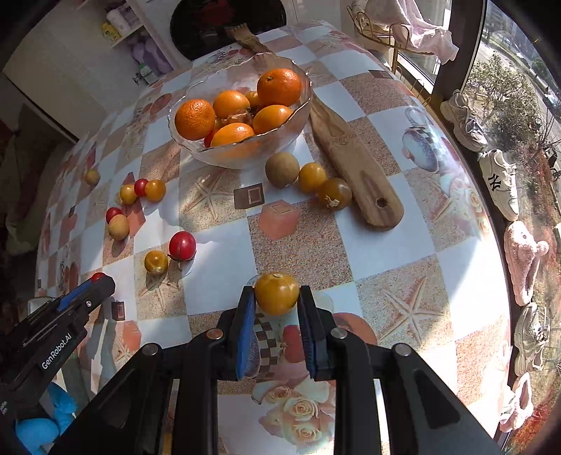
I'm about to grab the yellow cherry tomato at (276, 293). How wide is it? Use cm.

Close to 2.3 cm.

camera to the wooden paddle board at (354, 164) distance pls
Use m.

Close to 0.146 m.

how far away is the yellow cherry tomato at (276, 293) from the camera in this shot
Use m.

0.110 m.

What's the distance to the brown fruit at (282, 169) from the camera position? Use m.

Maybe 0.144 m.

